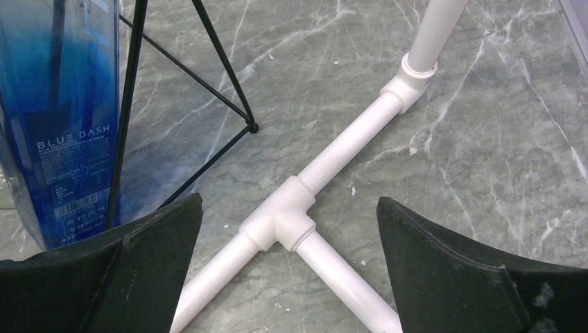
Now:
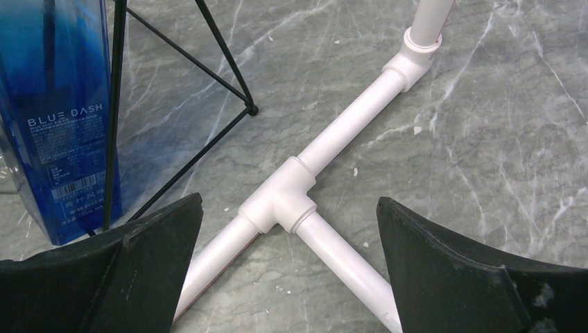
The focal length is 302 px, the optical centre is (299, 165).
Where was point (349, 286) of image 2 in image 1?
[348, 304]
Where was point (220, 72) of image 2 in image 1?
[220, 88]
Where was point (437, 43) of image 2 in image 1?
[433, 69]
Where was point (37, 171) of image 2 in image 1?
[41, 190]
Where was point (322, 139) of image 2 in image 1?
[321, 159]
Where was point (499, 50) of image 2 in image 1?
[490, 75]
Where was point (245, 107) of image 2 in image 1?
[246, 125]
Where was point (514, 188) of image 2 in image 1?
[504, 209]
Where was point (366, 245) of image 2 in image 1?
[363, 263]
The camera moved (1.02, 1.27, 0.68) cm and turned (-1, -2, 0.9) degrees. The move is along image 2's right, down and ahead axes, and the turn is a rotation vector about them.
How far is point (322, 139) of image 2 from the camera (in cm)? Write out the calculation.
Same point in image 1: (321, 159)
Lens distortion: small
Corrected for the turn = (321, 159) rotated by (1, 2, -0.9) degrees = (332, 153)
Shift in y = 153 - 139 = 14 px
Pixels from centre = 153 - 165 = -12 px
Depth = (focal length × move down - pixels from centre × move ahead) / shift = (302 × 1.27 - (-12) × 0.68) / 14 = (383.54 - (-8.16)) / 14 = 391.7 / 14 = 28.0 cm
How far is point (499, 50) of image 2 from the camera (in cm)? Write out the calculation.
Same point in image 1: (490, 75)
Lens distortion: small
Corrected for the turn = (490, 75) rotated by (1, 2, -0.9) degrees = (505, 64)
Shift in y = 64 - 50 = 14 px
Pixels from centre = 64 - 165 = -101 px
Depth = (focal length × move down - pixels from centre × move ahead) / shift = (302 × 1.27 - (-101) × 0.68) / 14 = (383.54 - (-68.68)) / 14 = 452.22 / 14 = 32.3 cm
